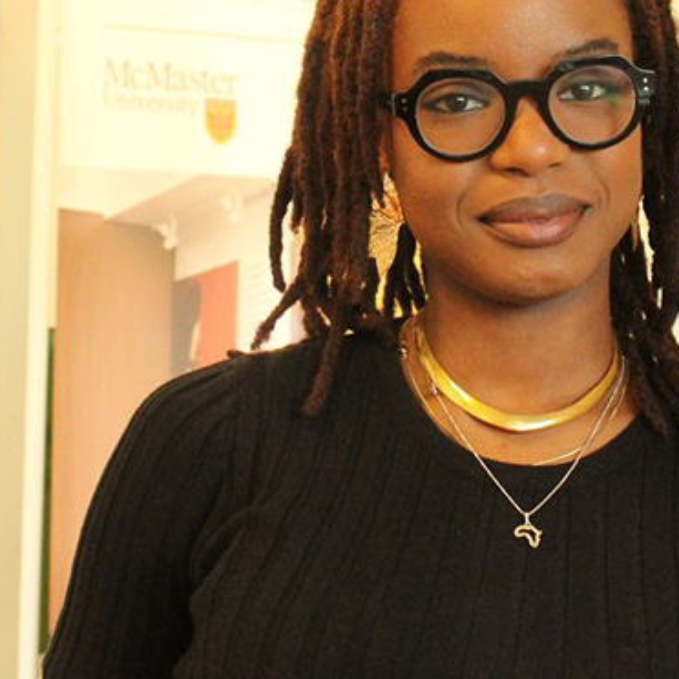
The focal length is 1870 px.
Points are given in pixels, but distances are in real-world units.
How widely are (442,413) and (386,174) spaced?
0.83 ft

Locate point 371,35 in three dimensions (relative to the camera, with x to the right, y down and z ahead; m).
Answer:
(0.03, -0.25, 1.56)

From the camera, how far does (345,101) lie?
64.0 inches

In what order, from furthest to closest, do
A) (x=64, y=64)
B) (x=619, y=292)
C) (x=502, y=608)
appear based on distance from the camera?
(x=64, y=64) → (x=619, y=292) → (x=502, y=608)

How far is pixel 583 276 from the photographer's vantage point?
1.47 meters

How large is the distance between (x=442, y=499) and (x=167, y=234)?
2623 millimetres

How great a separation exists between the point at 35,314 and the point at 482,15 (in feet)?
8.83

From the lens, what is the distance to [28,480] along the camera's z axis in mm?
4008

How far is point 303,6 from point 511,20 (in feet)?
8.86

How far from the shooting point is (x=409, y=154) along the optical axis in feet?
4.91

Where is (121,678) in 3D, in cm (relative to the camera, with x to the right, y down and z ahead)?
(-19, 29, 160)

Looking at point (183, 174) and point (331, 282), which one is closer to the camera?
point (331, 282)

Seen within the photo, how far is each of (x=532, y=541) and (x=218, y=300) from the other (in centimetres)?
273

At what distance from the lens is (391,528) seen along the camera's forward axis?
4.85ft

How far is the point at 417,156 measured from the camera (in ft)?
4.88

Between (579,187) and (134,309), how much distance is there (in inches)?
109

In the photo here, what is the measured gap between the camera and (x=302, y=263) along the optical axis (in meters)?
1.72

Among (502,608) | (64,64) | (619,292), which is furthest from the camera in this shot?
(64,64)

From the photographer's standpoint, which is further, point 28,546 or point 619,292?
point 28,546

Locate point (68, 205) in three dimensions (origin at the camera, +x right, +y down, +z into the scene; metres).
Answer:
(-0.59, -0.29, 4.06)

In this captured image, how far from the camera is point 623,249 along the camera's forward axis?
167 cm

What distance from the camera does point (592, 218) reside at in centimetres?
146
